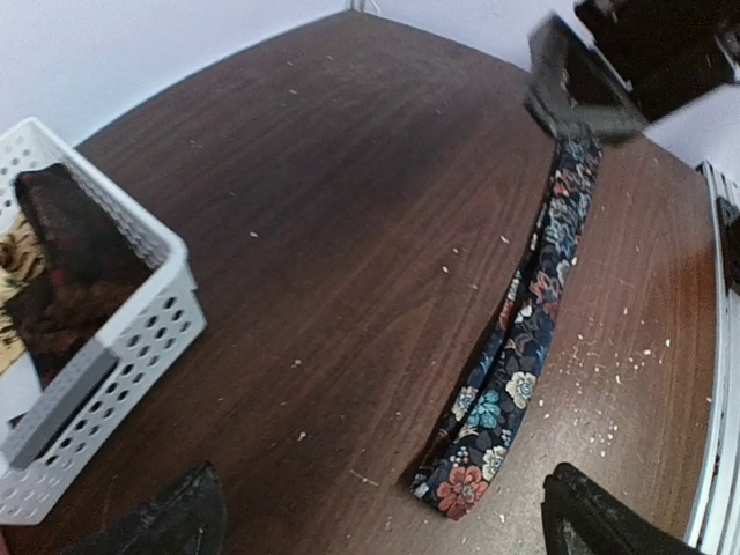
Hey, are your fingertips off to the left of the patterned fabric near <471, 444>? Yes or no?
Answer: yes
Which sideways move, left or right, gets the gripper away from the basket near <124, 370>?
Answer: right
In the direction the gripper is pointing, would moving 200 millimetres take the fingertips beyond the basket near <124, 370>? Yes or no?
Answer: yes
